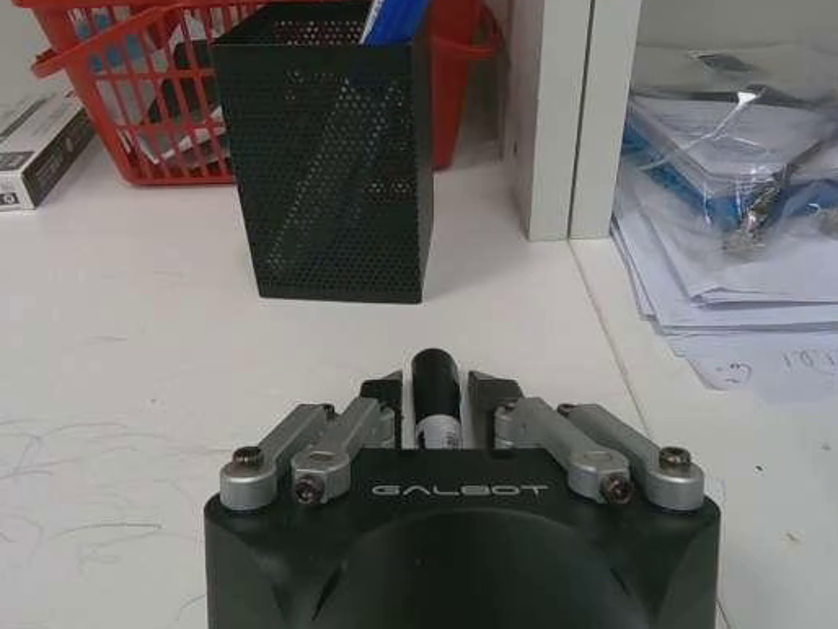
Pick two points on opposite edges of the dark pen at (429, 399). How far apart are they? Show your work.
Physical size: about 1.6 cm
Opposite edges: (412, 400), (461, 398)
Size in pixels = sqrt((461 - 412)^2 + (400 - 398)^2) = 49 px
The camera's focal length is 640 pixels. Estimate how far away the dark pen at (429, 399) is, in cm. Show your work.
Depth = focal length * physical size / size in pixels = 640 * 1.6 / 49 = 20.9 cm
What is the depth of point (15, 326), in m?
0.271
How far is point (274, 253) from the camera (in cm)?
26.5
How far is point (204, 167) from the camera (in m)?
0.360
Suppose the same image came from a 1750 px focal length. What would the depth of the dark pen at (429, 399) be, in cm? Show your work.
Depth = focal length * physical size / size in pixels = 1750 * 1.6 / 49 = 57.1 cm
